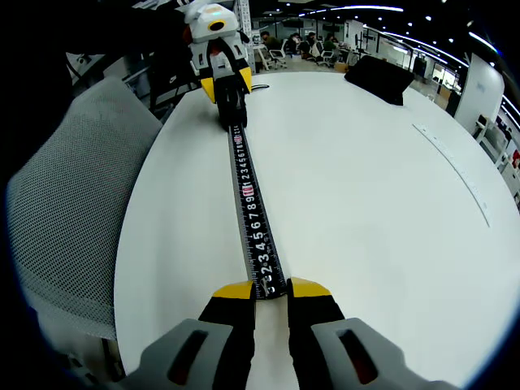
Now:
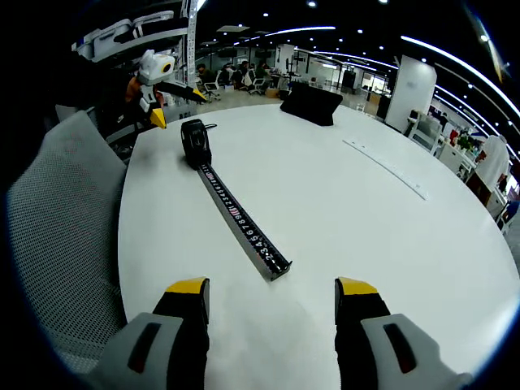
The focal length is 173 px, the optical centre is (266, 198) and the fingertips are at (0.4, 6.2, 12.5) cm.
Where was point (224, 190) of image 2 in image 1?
[247, 159]
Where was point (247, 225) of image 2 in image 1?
[256, 213]
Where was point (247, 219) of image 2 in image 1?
[259, 205]
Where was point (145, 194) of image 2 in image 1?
[169, 157]
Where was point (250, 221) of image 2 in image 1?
[262, 208]
